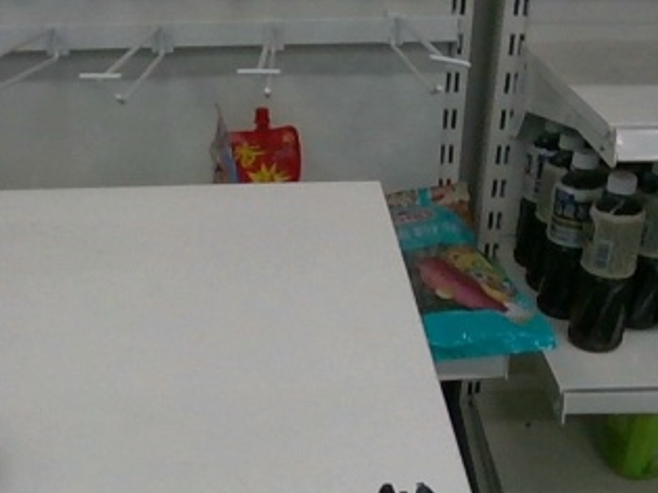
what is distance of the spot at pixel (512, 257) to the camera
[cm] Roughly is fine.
119 centimetres
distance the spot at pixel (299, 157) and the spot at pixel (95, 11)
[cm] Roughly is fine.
30 centimetres
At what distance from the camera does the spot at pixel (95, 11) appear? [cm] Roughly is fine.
103 centimetres
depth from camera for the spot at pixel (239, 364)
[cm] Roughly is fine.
43 centimetres
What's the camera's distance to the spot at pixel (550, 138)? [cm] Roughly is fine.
108 centimetres
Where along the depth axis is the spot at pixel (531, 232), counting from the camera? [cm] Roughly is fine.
111 centimetres
